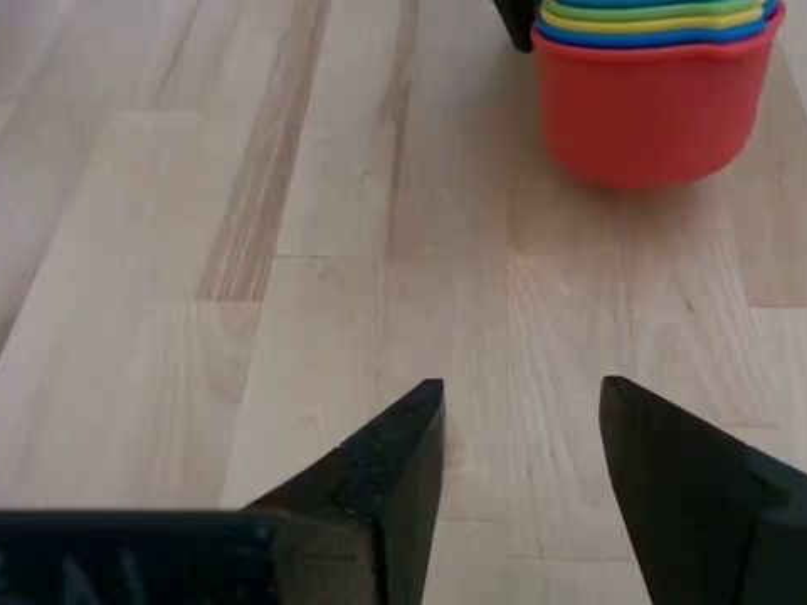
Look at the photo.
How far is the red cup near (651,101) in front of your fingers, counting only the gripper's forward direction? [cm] 9.9
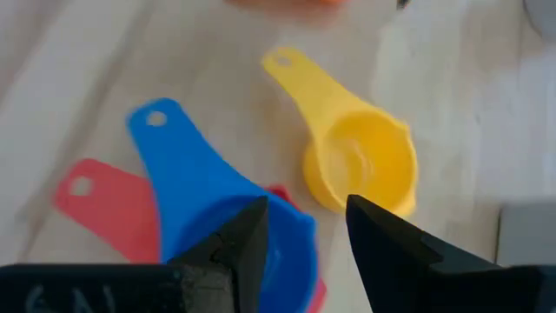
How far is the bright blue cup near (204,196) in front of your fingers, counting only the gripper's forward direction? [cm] 2.6
